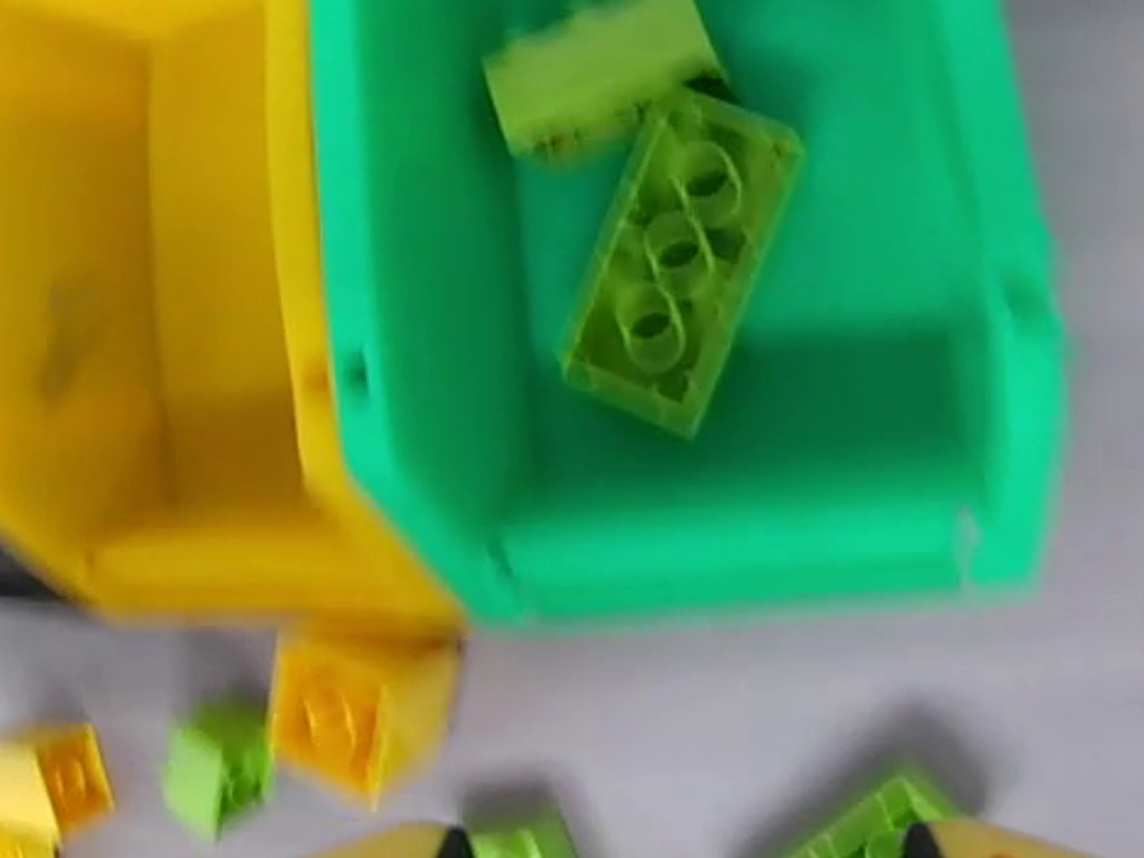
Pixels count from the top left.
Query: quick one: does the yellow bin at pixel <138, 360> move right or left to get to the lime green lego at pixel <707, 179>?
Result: right
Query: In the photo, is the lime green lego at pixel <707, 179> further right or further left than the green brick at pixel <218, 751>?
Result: right
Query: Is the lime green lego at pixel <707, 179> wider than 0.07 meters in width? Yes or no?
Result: no
